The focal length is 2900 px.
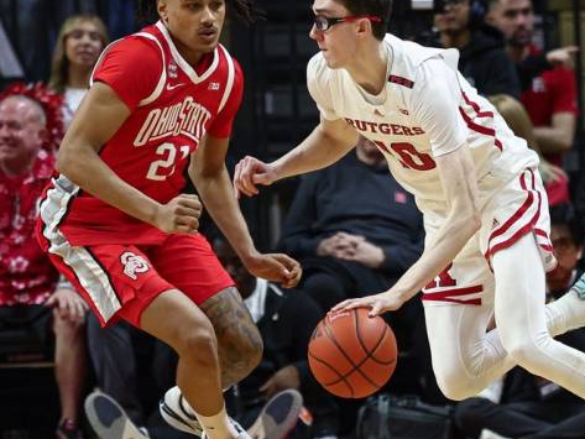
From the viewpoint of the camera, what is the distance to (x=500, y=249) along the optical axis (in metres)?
10.7

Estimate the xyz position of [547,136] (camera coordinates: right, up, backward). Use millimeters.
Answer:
(1429, 465, -16269)

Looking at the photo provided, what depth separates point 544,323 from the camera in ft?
35.0

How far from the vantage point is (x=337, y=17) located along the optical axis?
1038 centimetres

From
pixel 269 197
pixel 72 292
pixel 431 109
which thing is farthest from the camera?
pixel 269 197

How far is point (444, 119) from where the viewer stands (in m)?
10.2

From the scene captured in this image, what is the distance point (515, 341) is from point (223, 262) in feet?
13.4

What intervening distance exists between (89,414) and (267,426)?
2.69 feet

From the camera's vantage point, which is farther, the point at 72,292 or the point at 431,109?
the point at 72,292

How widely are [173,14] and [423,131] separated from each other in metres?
1.12

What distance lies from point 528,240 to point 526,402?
367 cm

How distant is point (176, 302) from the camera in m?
10.5

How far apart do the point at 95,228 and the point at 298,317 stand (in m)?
3.70

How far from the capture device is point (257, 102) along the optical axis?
56.2 ft

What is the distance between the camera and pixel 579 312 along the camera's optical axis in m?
11.4

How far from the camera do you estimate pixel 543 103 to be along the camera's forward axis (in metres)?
16.6

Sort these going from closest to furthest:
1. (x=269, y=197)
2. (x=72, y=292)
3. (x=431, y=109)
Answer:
(x=431, y=109), (x=72, y=292), (x=269, y=197)

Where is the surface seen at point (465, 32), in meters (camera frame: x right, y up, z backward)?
(0.95, 1.03, -16.00)

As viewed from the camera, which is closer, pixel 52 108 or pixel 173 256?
pixel 173 256

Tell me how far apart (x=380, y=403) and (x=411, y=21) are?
11.5ft

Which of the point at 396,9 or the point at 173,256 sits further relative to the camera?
the point at 396,9

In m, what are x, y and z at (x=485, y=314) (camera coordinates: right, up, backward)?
(0.75, -0.37, -11.22)

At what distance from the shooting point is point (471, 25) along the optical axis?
15981 mm
